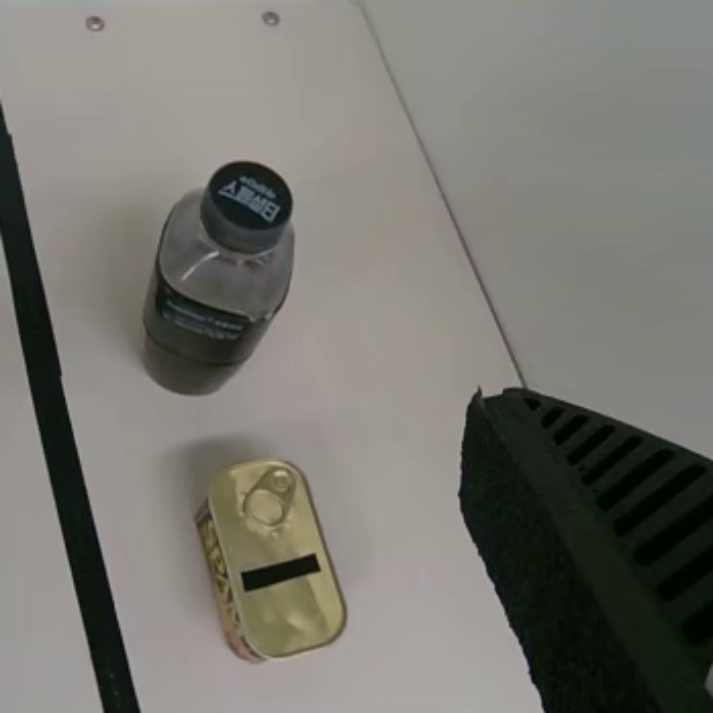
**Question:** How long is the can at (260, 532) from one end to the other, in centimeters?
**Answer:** Approx. 9.9 centimeters.

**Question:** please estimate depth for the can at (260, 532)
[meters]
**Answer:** Approx. 0.416 meters.

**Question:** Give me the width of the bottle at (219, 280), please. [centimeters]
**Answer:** Approx. 6.3 centimeters.

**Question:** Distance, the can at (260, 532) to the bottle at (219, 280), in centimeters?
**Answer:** Approx. 13.4 centimeters.

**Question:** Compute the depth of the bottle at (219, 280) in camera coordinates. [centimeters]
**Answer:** Approx. 37.4 centimeters.

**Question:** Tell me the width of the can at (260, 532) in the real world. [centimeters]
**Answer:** Approx. 6.1 centimeters.

